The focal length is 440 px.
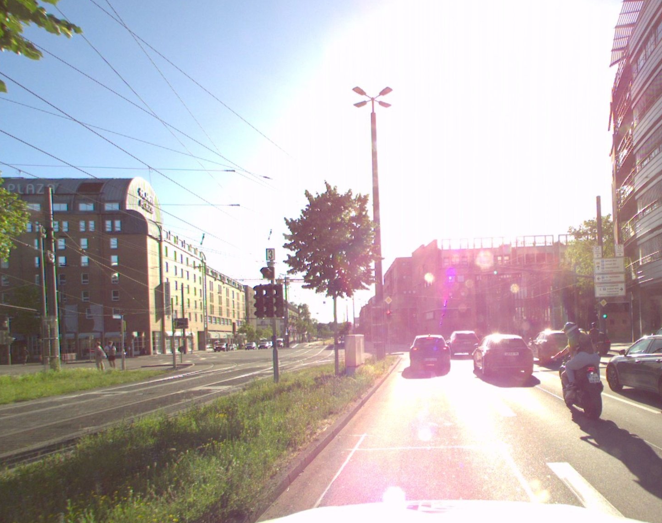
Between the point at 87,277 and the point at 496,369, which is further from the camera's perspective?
the point at 87,277

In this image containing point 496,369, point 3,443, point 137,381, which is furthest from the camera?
point 137,381

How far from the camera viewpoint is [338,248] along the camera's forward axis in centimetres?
1392

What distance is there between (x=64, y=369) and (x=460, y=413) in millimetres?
24795

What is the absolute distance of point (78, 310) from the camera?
80.7 meters

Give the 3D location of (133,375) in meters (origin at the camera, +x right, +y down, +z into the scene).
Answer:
(-9.88, 5.99, 25.43)

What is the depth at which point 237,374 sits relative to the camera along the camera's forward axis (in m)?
23.1

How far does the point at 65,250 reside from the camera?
82.7m

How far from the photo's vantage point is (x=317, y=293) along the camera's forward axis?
46.2ft

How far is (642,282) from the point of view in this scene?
27348 mm

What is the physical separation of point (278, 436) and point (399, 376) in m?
9.99

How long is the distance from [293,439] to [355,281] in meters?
8.18

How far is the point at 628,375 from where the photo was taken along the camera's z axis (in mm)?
8862

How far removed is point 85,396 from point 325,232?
33.6 feet

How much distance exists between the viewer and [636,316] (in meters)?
34.9

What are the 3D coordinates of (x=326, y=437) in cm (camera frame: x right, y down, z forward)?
(-6, 241, 607)

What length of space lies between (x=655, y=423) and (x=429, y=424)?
145 inches

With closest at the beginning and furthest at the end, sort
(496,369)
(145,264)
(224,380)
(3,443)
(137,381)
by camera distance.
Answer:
(3,443)
(496,369)
(224,380)
(137,381)
(145,264)

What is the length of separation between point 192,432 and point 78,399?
10351 mm

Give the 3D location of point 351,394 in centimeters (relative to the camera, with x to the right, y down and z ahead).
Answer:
(47, 290, 970)

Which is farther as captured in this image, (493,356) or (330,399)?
(493,356)

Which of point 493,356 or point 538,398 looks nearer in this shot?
point 538,398

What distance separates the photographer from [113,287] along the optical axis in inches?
3177
